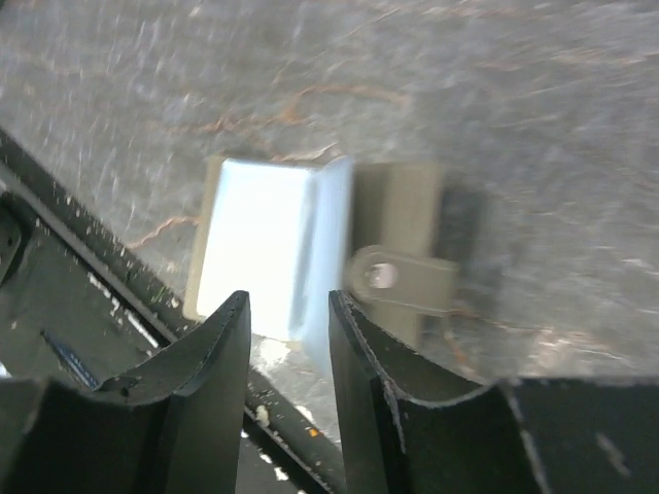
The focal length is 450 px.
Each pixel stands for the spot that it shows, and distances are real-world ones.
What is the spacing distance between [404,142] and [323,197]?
5.3cm

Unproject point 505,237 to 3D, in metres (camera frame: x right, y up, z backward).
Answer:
(0.083, 0.005, -0.219)

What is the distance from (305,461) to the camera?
25.6cm

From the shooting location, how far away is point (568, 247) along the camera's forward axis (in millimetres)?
210

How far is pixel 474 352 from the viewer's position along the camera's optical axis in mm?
221

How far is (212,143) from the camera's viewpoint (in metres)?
0.279

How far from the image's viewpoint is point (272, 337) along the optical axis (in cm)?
24.5

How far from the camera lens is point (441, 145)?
231 millimetres

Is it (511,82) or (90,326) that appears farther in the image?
(90,326)

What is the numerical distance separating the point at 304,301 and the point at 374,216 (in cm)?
7.4

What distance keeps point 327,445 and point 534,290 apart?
0.451 ft

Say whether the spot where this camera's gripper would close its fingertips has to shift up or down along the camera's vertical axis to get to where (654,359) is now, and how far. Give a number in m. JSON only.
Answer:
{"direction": "down", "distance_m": 0.030}

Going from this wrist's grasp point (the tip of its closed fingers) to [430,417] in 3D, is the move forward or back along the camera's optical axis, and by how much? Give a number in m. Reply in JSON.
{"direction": "back", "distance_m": 0.104}

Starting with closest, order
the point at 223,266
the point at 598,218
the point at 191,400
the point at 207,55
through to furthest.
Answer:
the point at 191,400 < the point at 598,218 < the point at 223,266 < the point at 207,55

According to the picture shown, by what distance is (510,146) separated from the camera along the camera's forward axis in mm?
220

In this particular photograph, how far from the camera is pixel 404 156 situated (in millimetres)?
237

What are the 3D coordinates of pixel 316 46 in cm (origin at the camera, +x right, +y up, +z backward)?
(-0.8, 11.6, -25.7)

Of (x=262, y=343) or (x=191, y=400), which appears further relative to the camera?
(x=262, y=343)

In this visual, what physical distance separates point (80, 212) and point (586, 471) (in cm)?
36.9

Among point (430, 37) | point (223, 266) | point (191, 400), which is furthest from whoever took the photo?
point (223, 266)

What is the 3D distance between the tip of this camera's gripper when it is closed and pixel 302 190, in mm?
105

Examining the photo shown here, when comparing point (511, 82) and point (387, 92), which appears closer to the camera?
point (511, 82)

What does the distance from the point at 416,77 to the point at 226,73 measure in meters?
0.120

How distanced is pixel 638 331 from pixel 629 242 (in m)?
0.038

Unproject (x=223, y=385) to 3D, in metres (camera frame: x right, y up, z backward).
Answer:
(-0.021, -0.028, -0.088)

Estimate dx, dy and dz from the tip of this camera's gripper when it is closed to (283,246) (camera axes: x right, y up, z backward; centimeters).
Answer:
(-1.2, 1.8, -9.6)

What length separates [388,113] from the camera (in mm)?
241
